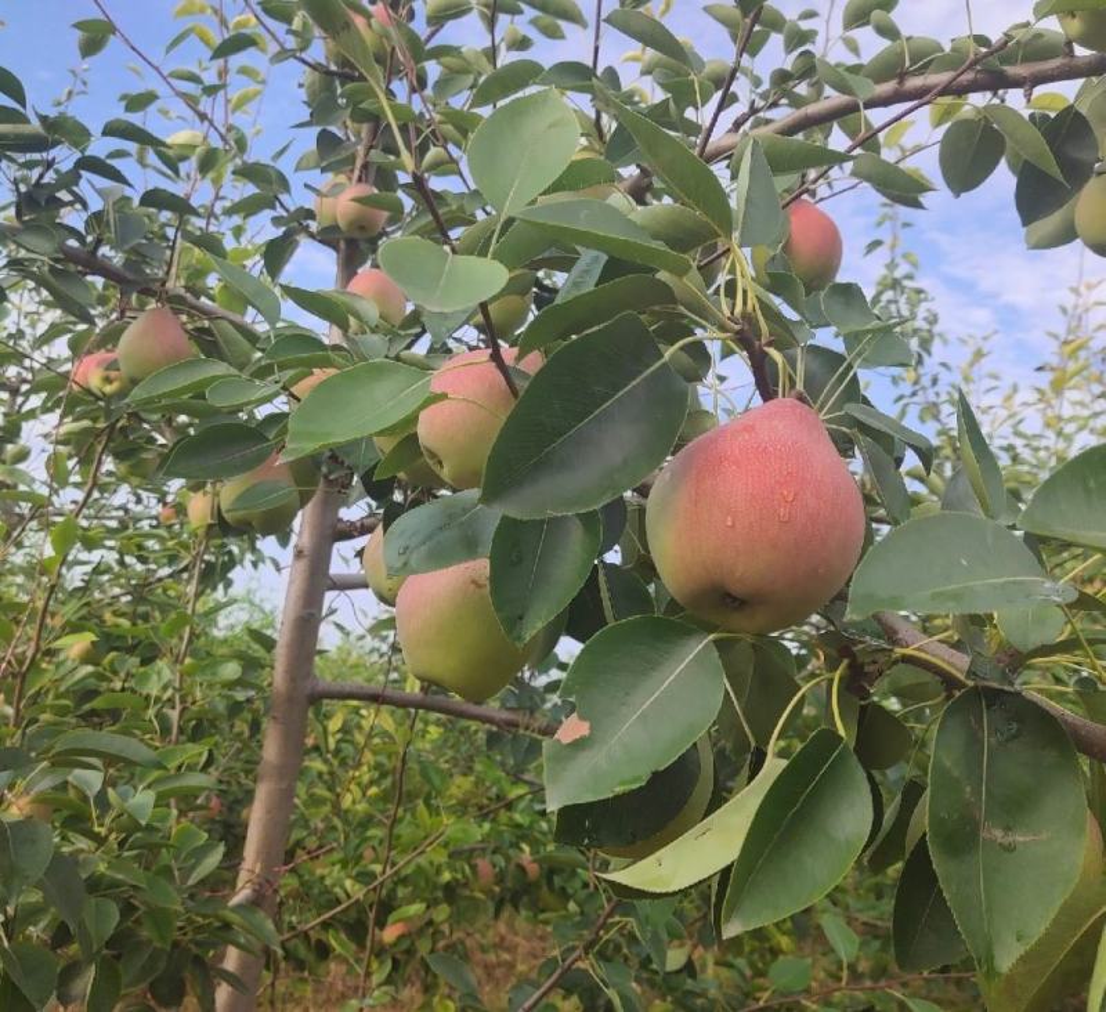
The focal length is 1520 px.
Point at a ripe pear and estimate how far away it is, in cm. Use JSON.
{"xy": [756, 520], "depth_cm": 55.8}
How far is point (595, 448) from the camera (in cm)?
55.7
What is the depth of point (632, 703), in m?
0.541
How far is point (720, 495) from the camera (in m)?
0.564
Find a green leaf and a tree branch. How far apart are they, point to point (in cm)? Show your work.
Green leaf: at (1003, 821), depth ≈ 52.9 cm
Tree branch: at (436, 705), depth ≈ 103.4 cm
Gap in the image plane ≈ 23.7 cm
Depth gap = 103.4 - 52.9 = 50.5 cm
Distance = √(gap in the image plane² + depth gap²) = √(23.7² + 50.5²) = 55.8 cm
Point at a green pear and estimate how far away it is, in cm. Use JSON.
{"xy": [456, 632], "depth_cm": 67.9}
